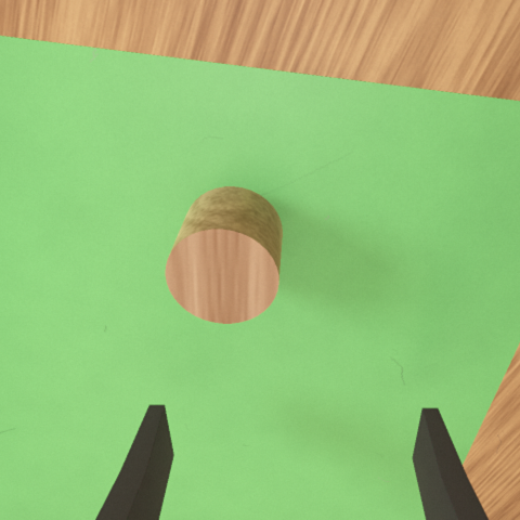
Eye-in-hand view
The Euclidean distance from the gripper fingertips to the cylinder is 2.3 in.
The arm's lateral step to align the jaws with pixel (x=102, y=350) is 2.2 in to the left.
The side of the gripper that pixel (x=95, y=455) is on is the left.
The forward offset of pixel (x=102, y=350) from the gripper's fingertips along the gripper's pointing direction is 0.9 in.
